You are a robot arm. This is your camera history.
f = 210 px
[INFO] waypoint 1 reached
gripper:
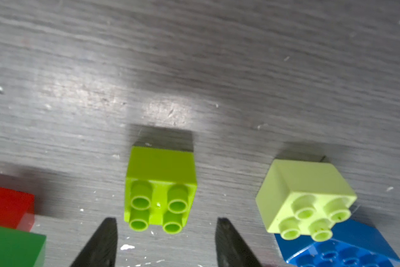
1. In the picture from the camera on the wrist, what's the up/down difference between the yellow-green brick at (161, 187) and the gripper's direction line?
up 16 millimetres
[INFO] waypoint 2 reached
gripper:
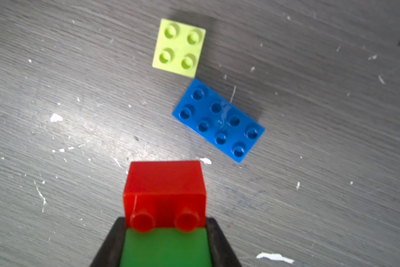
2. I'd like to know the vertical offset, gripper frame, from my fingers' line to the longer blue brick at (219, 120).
up 9 millimetres
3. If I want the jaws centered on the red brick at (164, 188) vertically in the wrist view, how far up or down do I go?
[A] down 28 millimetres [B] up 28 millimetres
B
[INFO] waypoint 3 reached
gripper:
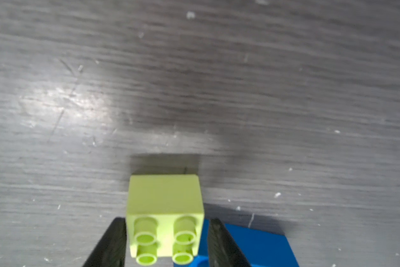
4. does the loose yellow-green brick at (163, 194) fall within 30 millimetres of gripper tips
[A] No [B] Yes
B
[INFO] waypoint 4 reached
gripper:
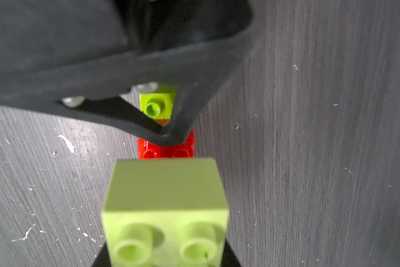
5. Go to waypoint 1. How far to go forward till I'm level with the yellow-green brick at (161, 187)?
7 millimetres
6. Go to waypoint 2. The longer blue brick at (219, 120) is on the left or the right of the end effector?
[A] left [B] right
B
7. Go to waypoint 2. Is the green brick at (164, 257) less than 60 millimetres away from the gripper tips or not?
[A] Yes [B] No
A
